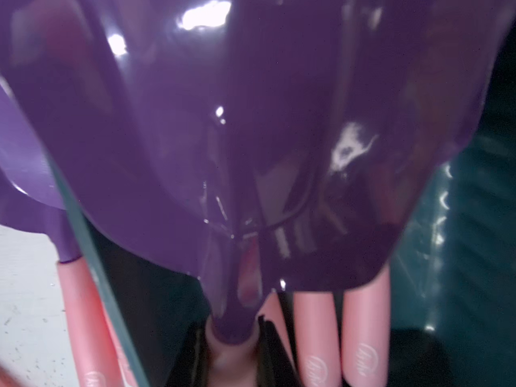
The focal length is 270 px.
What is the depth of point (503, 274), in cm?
11.7
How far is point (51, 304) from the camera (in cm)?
19.4
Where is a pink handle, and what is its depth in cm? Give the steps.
Location: (367, 300)
Edge pixels: (342, 329), (389, 329)
Size in the image = 389 − 342 = 47 px
Real size ≈ 2.5 cm
Distance from the camera = focal length × real size / size in the image = 270 × 2.5 / 47 = 14.4 cm
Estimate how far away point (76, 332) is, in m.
0.159
